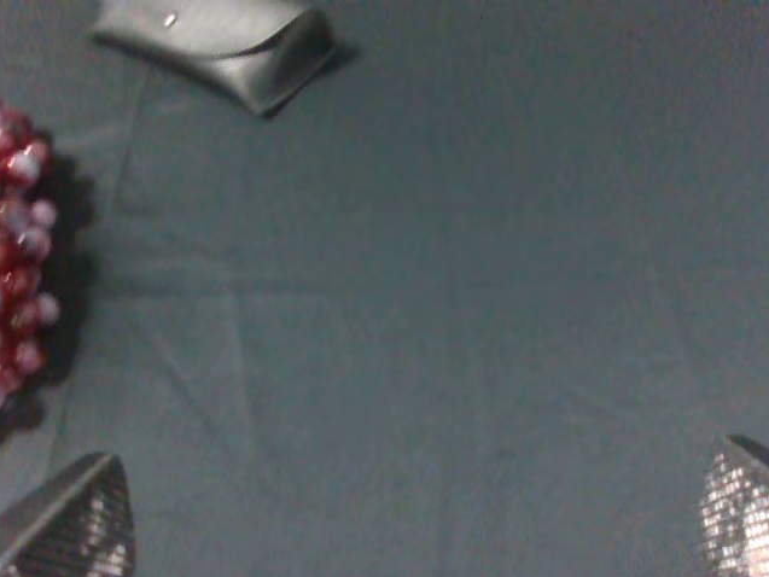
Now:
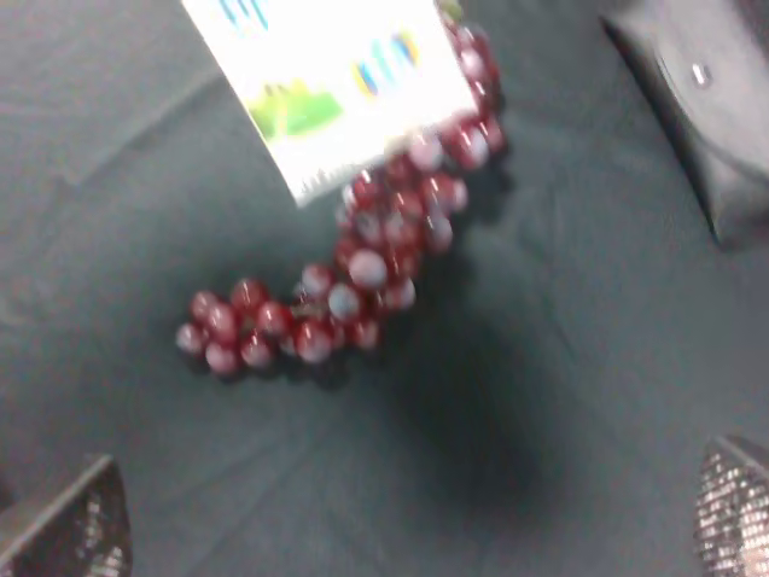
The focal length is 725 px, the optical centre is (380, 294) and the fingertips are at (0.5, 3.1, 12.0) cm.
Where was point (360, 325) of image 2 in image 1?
[13, 354]
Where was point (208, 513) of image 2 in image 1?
out of view
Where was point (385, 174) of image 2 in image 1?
out of view
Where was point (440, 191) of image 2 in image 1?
[7, 212]
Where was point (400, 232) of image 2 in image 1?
out of view
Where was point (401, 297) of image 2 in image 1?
[38, 312]
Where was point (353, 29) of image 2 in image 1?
out of view
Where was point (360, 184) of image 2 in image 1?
out of view
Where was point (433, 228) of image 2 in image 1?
[23, 239]
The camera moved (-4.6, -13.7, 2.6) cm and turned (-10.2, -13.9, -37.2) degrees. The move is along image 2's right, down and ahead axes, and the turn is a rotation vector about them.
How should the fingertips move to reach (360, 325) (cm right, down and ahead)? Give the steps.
Match in image 1: (13, 354)
Lens distortion: small
Corrected for the turn = (13, 354) rotated by (10.2, 13.9, 37.2) degrees = (271, 65)
Parallax in y = 65 - 325 = -260 px
Pixels from centre = 65 - 294 = -229 px
Depth = (focal length · move down - pixels from centre · move ahead) / parallax = (725 · (-13.7) - (-229) · 2.6) / (-260) = (-9932.5 - (-595.4)) / (-260) = -9337.1 / (-260) = 35.9 cm
Right of the camera = (x - centre x) · depth / focal length = (360 - 380) · 35.9 / 725 = -1.0 cm
Down from the camera = (y - centre y) · depth / focal length = (325 - 294) · 35.9 / 725 = 1.5 cm
Offset = (right, down, depth) - fingertips = (-1.0, 1.5, 35.9) - (0.5, 3.1, 12.0) = (-1.5, -1.6, 23.9) cm
Between the fingers? no
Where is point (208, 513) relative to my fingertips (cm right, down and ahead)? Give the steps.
Match in image 1: out of view, so can't triangulate
Estimated depth ≈ 34.9 cm
Right of the camera = (x - centre x) · depth / focal length = (208 - 380) · 34.9 / 725 = -8.3 cm
Down from the camera = (y - centre y) · depth / focal length = (513 - 294) · 34.9 / 725 = 10.5 cm
Offset = (right, down, depth) - fingertips = (-8.3, 10.5, 34.9) - (0.5, 3.1, 12.0) = (-8.8, 7.4, 22.9) cm
Between the fingers? no
